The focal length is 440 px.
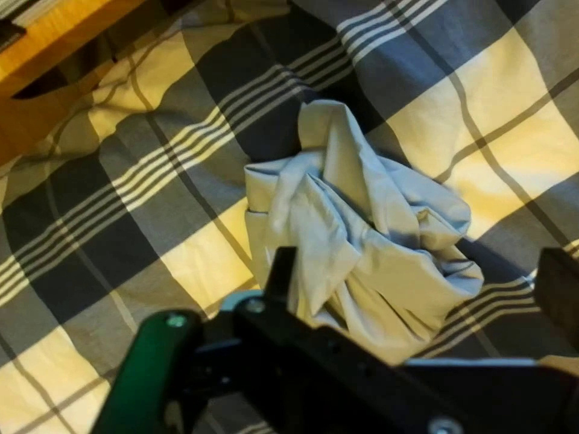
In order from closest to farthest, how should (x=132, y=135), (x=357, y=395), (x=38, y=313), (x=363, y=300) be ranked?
(x=357, y=395)
(x=363, y=300)
(x=132, y=135)
(x=38, y=313)

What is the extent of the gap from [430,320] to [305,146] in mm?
209

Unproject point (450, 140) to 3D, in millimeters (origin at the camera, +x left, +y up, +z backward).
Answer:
(-157, 75, -419)

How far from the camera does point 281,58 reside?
1.493 feet

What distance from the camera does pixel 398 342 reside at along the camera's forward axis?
1.301ft

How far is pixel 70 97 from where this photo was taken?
1.216 meters

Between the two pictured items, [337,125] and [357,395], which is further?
[337,125]

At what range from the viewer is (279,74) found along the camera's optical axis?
0.449m

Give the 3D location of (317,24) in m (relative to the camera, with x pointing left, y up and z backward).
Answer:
(-0.029, 0.193, -0.443)

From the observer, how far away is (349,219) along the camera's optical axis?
38.0cm

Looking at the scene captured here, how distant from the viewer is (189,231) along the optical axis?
0.491m

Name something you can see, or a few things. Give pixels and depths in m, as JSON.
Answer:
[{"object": "pillowcase", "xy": [359, 223], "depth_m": 0.377}]

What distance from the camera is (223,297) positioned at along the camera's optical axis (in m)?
0.495

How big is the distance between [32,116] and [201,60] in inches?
37.93

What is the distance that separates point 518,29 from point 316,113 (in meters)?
0.204

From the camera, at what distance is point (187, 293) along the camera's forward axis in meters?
0.504

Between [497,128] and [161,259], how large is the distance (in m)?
0.379

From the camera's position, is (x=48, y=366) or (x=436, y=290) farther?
(x=48, y=366)
